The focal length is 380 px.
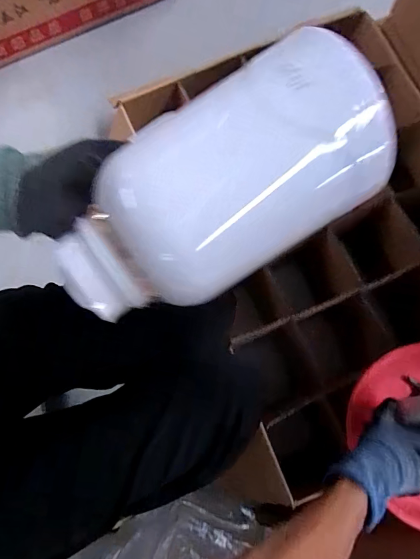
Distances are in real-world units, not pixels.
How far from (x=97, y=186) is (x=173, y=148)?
0.187 ft

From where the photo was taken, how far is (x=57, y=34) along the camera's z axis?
92.8 cm

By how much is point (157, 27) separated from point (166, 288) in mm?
1021

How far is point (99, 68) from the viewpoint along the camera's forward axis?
1.011m

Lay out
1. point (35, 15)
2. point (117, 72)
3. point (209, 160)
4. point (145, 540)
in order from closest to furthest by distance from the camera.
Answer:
point (209, 160), point (145, 540), point (35, 15), point (117, 72)

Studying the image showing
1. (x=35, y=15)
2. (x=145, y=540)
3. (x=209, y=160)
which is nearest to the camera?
(x=209, y=160)

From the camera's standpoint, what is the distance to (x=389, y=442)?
0.378 metres

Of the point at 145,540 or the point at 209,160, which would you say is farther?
the point at 145,540

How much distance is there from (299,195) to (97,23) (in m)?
0.957

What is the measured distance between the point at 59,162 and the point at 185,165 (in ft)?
0.337

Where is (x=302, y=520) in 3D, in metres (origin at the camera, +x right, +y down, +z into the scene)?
(0.077, 0.207, 0.305)

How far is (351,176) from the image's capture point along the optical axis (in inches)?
10.67

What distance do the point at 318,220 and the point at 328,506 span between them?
0.800 feet

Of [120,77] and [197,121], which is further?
[120,77]

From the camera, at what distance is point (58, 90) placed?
0.997m

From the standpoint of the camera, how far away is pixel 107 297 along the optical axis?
24.8 cm

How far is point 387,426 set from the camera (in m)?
0.394

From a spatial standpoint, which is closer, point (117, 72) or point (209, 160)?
point (209, 160)

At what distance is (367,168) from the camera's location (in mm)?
273

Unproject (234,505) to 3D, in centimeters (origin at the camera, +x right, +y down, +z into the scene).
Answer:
(3.5, 35.4, 55.2)

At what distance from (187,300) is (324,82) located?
0.159 metres

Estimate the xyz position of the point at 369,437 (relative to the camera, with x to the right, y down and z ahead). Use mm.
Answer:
(161, 165, 381)

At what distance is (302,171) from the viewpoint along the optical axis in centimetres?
24.8
